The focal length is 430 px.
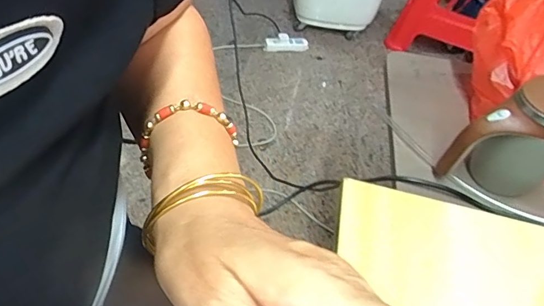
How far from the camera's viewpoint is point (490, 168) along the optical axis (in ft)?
2.01

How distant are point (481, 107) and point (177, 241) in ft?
2.17

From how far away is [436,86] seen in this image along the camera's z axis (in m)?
0.80

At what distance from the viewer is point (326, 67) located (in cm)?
173.0

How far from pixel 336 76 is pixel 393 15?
605 mm

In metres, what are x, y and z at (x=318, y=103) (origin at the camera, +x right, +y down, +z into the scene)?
(0.145, -0.165, 1.576)

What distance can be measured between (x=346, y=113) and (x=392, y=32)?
21.00 inches

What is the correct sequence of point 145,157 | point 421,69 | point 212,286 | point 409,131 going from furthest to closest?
point 421,69, point 409,131, point 145,157, point 212,286

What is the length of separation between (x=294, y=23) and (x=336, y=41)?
0.18 meters

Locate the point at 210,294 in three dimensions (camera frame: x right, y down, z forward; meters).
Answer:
(-0.022, 0.051, 0.151)

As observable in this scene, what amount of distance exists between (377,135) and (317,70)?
0.38m

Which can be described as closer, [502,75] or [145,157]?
[145,157]

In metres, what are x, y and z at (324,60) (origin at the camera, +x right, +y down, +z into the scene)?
(0.184, -0.350, 1.773)

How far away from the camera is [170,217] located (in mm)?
189

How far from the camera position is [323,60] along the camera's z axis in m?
1.77

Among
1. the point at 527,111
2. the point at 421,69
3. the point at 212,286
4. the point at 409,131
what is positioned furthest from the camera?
the point at 421,69

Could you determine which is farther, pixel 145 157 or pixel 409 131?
pixel 409 131

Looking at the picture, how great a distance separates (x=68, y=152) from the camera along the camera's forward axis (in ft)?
0.49

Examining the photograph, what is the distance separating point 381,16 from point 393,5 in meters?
0.15

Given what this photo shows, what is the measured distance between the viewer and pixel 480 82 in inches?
29.21

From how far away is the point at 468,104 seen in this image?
2.518 feet

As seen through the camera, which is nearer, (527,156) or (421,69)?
(527,156)

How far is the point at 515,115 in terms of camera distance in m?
0.56
